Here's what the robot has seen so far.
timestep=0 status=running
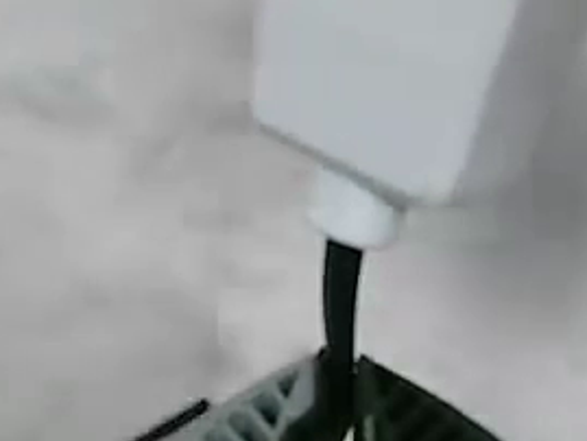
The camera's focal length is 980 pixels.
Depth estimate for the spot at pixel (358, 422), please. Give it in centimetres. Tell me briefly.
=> Estimated at 12.0 cm.
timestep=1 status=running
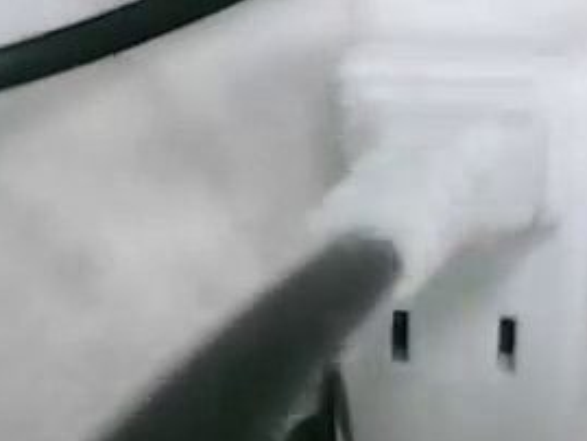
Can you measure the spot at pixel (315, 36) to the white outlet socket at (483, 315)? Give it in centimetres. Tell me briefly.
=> 4.0 cm or so.
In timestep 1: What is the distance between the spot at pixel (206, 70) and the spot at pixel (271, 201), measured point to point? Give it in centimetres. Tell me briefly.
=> It's about 1.9 cm.
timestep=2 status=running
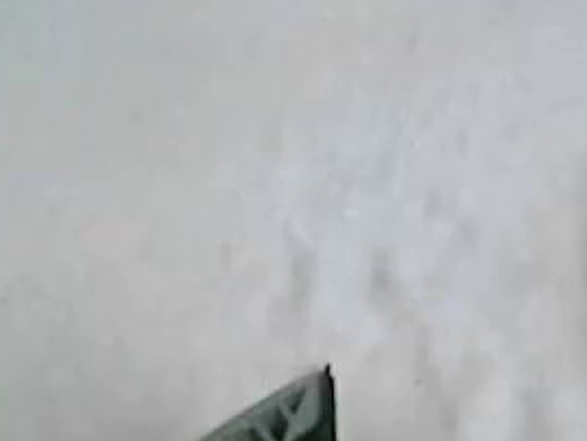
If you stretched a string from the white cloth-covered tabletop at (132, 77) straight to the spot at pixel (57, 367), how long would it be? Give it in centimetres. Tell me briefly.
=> I get 9.6 cm.
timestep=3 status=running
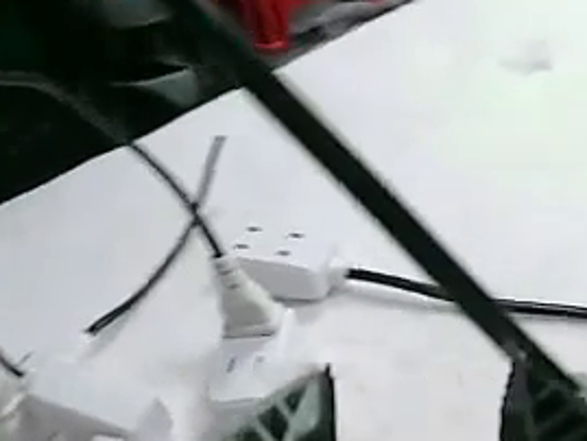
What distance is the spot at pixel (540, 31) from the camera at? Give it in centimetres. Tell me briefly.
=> Roughly 56.0 cm.
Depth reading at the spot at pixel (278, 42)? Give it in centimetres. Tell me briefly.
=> That's 214.6 cm.
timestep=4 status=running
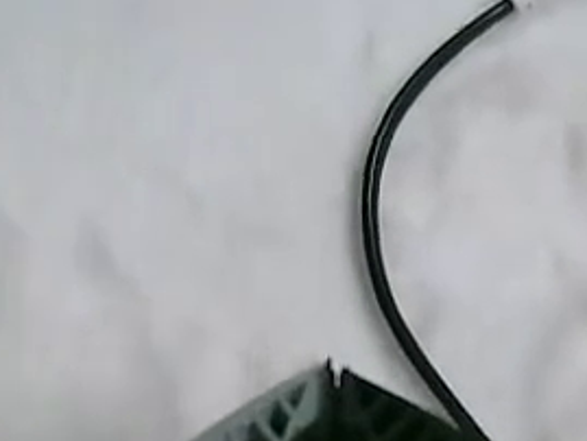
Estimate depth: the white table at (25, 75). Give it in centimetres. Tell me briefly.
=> Its depth is about 26.0 cm.
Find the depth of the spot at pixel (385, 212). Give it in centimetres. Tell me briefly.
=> Its depth is about 21.7 cm.
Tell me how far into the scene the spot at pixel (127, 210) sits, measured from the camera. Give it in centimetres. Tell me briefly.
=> Roughly 23.1 cm.
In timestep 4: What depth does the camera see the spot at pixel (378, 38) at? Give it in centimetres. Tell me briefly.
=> I'd estimate 24.4 cm.
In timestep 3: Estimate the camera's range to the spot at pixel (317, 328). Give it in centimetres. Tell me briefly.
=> Around 41.5 cm.
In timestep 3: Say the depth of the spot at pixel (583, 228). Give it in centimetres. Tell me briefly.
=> It's 42.0 cm away.
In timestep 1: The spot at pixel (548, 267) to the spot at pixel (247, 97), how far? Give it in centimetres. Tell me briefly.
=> Looks like 4.4 cm.
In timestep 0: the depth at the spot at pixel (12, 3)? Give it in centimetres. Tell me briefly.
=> 18.2 cm or so.
